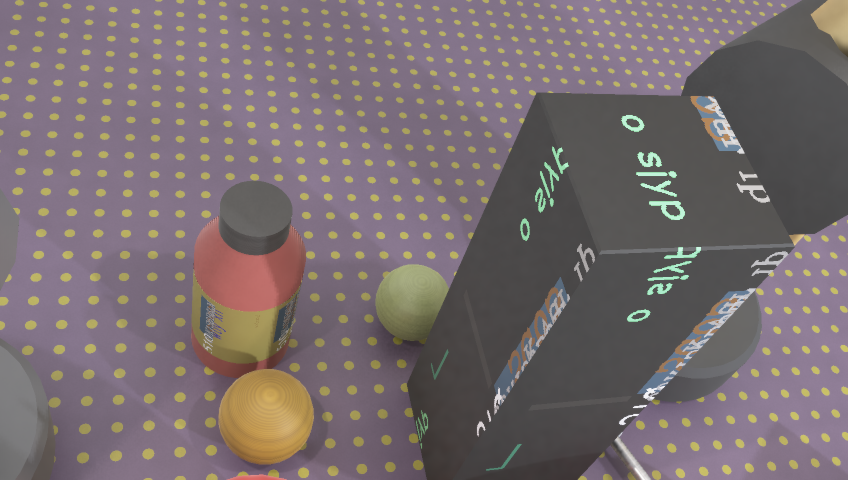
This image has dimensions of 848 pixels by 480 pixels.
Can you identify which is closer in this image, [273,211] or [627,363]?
[627,363]

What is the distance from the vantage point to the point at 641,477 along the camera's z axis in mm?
436

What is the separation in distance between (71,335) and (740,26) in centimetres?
56.8

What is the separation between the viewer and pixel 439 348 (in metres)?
0.397

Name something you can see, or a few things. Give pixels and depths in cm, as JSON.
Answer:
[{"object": "bottle", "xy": [246, 281], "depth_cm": 37.3}, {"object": "ball", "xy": [410, 301], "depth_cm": 43.8}]

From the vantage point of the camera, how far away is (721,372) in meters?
0.461

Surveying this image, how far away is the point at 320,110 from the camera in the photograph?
555 millimetres

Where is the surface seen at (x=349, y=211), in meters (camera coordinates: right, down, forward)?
(-0.043, -0.017, 0.511)

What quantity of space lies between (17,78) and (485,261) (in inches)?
13.06

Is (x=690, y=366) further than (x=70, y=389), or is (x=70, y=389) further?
(x=690, y=366)

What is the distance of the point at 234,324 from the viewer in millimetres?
393

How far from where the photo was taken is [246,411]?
1.248ft

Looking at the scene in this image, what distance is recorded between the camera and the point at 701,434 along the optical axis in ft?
1.553

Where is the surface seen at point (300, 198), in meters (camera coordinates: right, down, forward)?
(-0.072, -0.024, 0.508)

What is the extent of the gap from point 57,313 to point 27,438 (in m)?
0.089

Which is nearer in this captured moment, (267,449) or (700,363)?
(267,449)

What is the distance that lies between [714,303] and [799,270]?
30.7cm

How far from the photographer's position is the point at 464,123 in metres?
0.577
